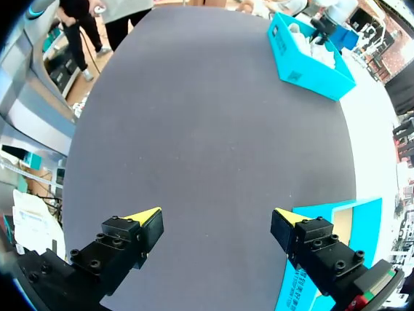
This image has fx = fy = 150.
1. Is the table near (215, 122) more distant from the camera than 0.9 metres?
no
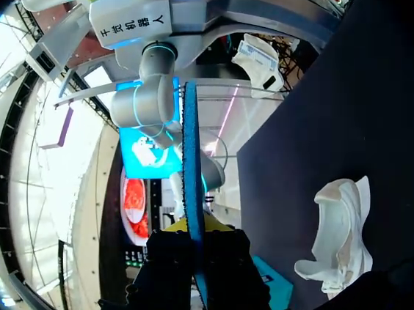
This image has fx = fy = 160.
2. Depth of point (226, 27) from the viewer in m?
0.466 metres
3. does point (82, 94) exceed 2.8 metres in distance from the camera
no
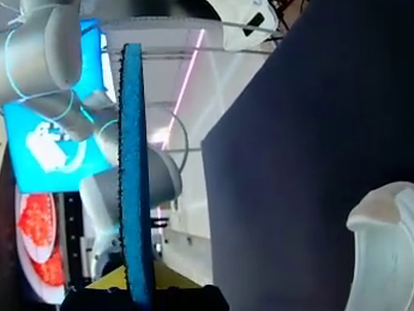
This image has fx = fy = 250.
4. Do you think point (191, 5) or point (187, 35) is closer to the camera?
point (191, 5)
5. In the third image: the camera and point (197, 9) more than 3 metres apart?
no
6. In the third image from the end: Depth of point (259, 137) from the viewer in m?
0.372 metres
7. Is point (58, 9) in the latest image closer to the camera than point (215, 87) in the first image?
yes
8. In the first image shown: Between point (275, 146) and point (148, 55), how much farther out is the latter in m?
0.059 metres
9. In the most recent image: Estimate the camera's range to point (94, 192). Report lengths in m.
0.380 metres
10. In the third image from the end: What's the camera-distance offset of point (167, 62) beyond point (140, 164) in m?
0.087 metres
